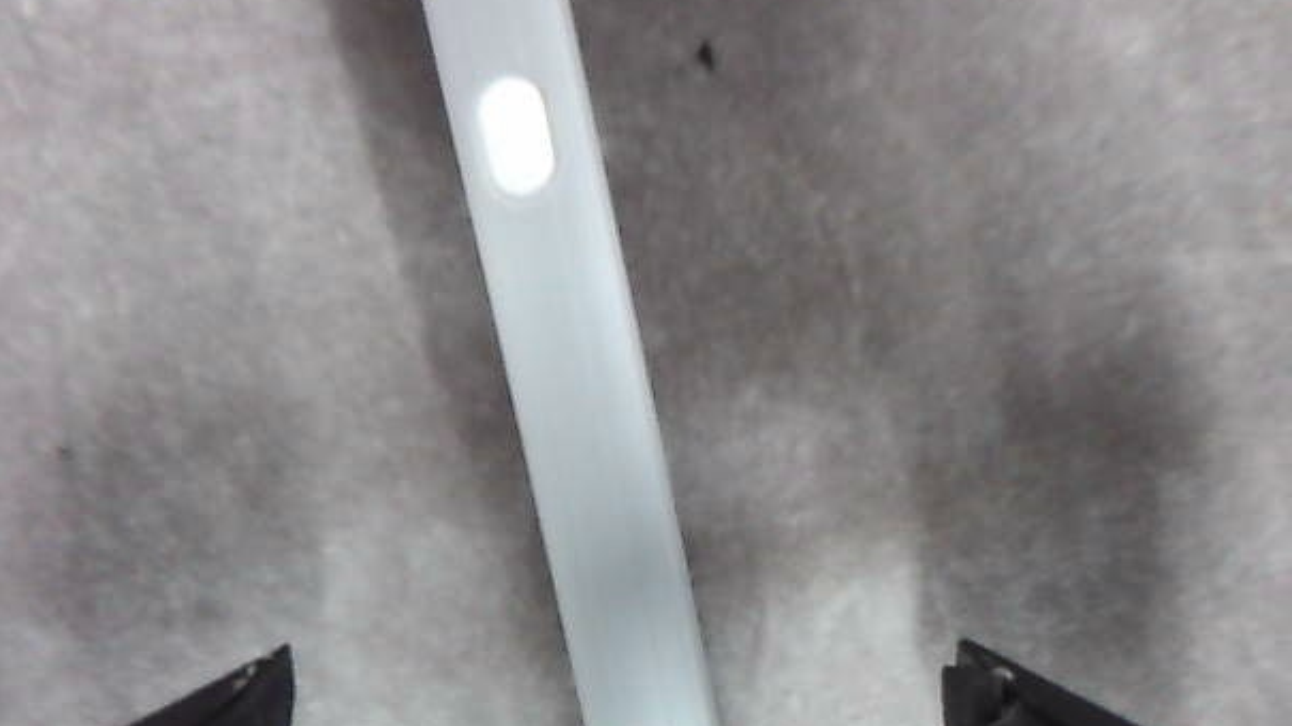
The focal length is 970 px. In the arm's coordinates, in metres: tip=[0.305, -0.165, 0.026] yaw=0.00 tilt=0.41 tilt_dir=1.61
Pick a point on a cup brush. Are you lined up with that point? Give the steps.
Cup brush: pixel (592, 502)
Where the gripper would land: (624, 674)
Gap right in the picture ~ -0.004 m
Gap up in the picture ~ 0.024 m
Picture right, in the arm's axes = (cos(yaw), sin(yaw)) = (cos(0.00), sin(0.00)) = (1.000, 0.000)
Picture up, in the arm's axes = (-sin(yaw), cos(yaw)) = (0.000, 1.000)
Move = gap right * picture right + gap up * picture up = -0.004 * (1.000, 0.000) + 0.024 * (0.000, 1.000) = (-0.004, 0.024) m
New position = tip + move = (0.305, -0.165) + (-0.004, 0.024) = (0.301, -0.141) m
Distance to move = sqrt((-0.004)**2 + 0.024**2) = 0.024 m
Lined up (within 0.02 m)? 0.024 >= 0.02, so no
